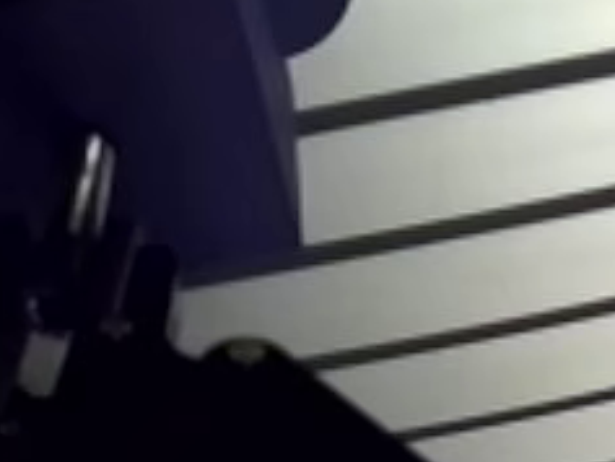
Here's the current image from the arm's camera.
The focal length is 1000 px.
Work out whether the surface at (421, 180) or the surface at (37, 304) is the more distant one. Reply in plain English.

From the camera's viewpoint, the farther of the surface at (421, 180) and the surface at (37, 304) is the surface at (421, 180).

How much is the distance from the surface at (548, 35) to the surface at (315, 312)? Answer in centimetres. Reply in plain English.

The 3D distance between the surface at (548, 35) and the surface at (315, 312) comes to 12.2 centimeters.

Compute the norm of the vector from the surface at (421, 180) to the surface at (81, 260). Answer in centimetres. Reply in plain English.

distance from the surface at (421, 180) to the surface at (81, 260) is roughly 14.7 centimeters

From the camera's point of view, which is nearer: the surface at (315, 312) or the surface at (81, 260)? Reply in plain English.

Out of the surface at (315, 312) and the surface at (81, 260), closest to the camera is the surface at (81, 260).

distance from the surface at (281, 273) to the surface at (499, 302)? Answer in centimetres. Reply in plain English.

The real-world distance between the surface at (281, 273) and the surface at (499, 302) is approximately 7.6 centimeters.

